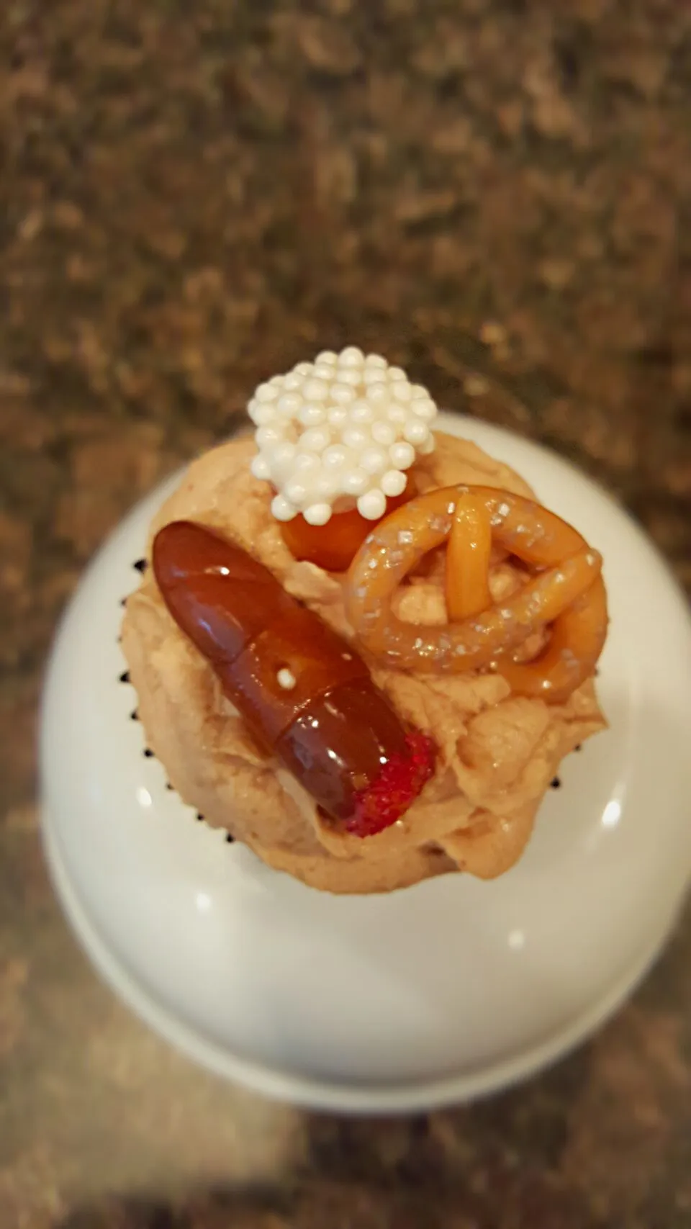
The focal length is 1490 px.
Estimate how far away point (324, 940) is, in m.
0.26
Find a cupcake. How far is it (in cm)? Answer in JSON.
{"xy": [362, 638], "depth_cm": 21.5}
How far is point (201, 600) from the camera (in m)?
0.21
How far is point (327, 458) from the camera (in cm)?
21.0
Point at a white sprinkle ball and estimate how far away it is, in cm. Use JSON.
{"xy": [338, 434], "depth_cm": 21.5}
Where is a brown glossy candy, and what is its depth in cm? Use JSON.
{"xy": [293, 679], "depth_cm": 20.5}
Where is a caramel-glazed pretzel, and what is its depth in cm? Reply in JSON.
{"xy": [471, 595], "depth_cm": 21.3}
